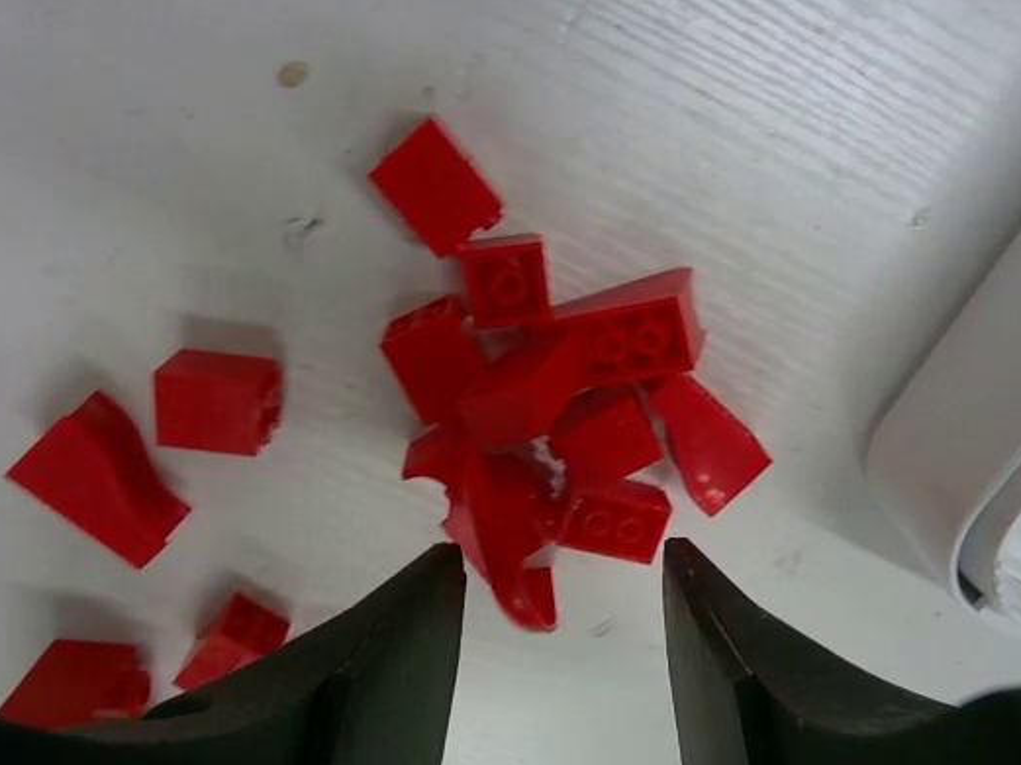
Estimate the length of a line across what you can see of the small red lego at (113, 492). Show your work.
True size ≈ 3.2 cm
Opposite edges: (49, 428), (166, 545)
Size in the image = √((166 - 49)² + (545 - 428)²) = 165 px
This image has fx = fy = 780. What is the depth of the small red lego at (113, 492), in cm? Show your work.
Depth = focal length · true size / size in the image = 780 · 3.2 / 165 = 15.1 cm
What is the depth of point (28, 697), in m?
0.172
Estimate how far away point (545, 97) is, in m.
0.147
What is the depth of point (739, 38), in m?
0.146
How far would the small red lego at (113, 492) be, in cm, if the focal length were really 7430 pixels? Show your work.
Depth = focal length · true size / size in the image = 7430 · 3.2 / 165 = 144.1 cm
